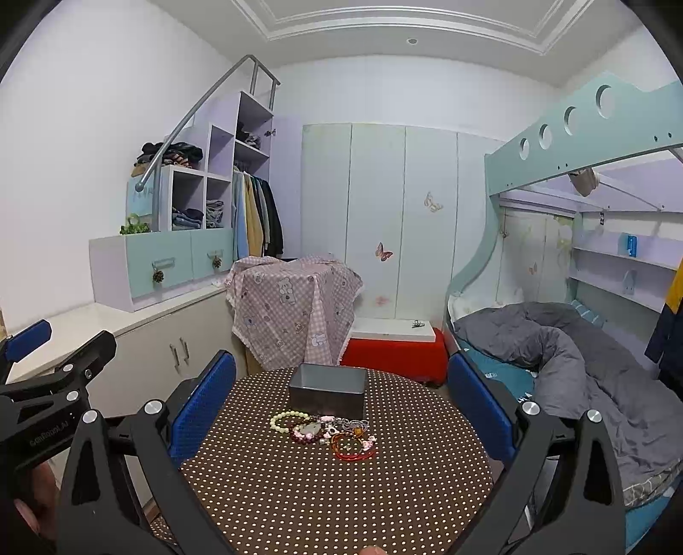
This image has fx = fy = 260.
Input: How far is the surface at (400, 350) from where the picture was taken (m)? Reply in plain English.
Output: 1.62 metres or so.
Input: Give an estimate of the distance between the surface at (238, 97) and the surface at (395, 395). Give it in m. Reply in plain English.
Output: Best guess: 1.75 metres.
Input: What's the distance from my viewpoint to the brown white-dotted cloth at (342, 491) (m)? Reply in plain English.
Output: About 0.29 metres.
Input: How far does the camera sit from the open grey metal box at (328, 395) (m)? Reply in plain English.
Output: The depth is 0.45 metres.
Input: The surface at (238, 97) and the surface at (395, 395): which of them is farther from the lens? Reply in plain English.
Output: the surface at (238, 97)
